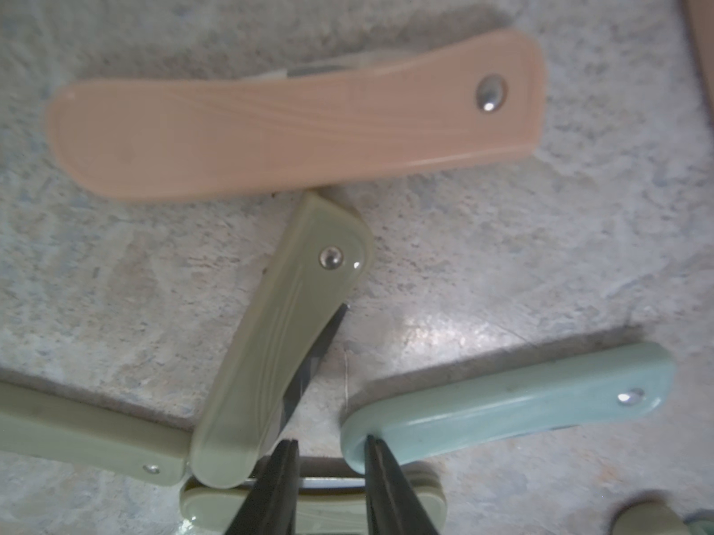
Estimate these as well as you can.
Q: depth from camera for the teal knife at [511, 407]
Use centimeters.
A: It's 9.1 centimeters away.
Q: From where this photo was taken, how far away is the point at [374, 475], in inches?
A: It's about 3.0 inches away.
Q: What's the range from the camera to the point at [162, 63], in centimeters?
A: 6.1 centimeters or so.
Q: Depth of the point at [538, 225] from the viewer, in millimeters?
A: About 80 millimeters from the camera.
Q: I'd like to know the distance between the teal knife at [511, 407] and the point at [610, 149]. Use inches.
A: ~2.7 inches
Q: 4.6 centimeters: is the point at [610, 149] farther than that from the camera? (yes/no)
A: yes
